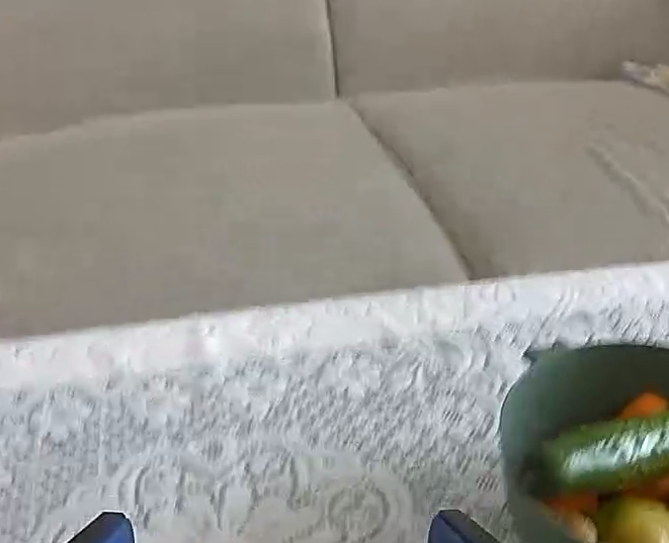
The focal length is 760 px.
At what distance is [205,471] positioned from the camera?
488 millimetres

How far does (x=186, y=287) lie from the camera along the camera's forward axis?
0.72 meters

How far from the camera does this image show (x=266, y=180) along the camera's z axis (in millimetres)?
929

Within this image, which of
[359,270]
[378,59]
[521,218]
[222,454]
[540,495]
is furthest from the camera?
[378,59]

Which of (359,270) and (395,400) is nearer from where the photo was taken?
(395,400)

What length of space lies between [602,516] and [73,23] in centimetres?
117.0

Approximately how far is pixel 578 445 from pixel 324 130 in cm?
80.4

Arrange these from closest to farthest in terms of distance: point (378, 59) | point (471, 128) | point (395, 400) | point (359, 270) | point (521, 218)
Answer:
point (395, 400) < point (359, 270) < point (521, 218) < point (471, 128) < point (378, 59)

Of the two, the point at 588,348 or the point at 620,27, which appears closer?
the point at 588,348

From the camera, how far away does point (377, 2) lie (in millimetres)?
1302

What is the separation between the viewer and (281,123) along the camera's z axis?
1122 mm

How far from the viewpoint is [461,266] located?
79.0cm

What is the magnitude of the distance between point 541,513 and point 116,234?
0.59 metres

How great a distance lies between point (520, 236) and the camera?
2.647 ft

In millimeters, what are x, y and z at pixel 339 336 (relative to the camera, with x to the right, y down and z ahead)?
(4, 54, 630)

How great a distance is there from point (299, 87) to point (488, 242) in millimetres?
609

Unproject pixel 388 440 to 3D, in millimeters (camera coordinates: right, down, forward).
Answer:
(38, 116, 514)

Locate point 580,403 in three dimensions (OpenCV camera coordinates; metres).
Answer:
(0.161, 0.083, 0.467)

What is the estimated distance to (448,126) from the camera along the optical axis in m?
1.07

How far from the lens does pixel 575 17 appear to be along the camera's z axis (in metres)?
1.36

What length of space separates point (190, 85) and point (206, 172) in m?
0.37

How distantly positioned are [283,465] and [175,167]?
581 millimetres

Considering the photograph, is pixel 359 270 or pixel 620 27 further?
pixel 620 27
